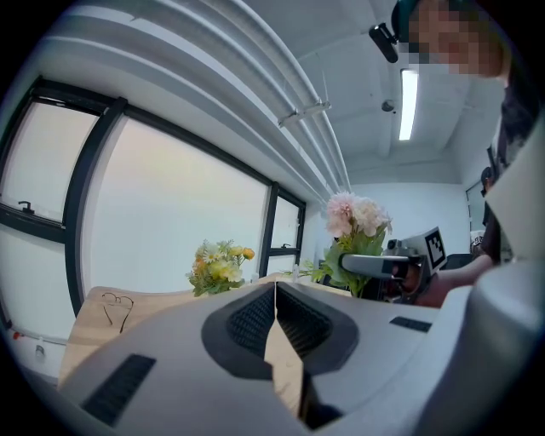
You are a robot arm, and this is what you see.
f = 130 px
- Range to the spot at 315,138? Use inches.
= 41.3
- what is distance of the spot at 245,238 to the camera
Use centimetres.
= 132.8
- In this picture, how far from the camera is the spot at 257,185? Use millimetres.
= 1445
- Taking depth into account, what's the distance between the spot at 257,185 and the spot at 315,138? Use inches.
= 30.9
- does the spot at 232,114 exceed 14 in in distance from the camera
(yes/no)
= yes
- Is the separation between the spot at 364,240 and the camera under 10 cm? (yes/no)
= no
